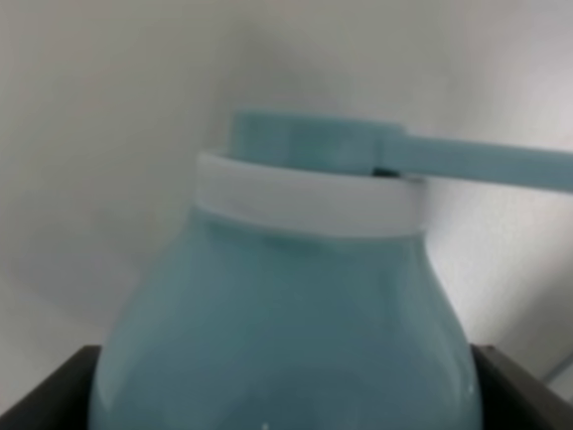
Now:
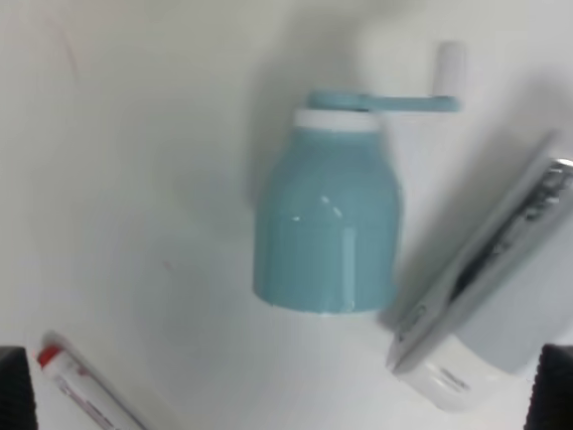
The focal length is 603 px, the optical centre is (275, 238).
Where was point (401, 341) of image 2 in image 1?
out of view
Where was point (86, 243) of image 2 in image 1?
out of view
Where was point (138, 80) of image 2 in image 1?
out of view
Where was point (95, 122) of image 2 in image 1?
out of view
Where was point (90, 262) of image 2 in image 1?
out of view
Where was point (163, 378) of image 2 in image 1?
out of view
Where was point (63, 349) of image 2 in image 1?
out of view
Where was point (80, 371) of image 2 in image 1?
out of view
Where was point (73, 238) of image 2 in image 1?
out of view
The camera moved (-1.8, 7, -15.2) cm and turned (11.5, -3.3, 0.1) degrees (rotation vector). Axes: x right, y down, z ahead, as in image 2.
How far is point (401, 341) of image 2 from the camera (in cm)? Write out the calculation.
Same point in image 1: out of view, so can't triangulate
Depth by eye ≈ 29.8 cm
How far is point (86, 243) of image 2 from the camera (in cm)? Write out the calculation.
Same point in image 1: out of view, so can't triangulate
Depth by eye ≈ 32.7 cm
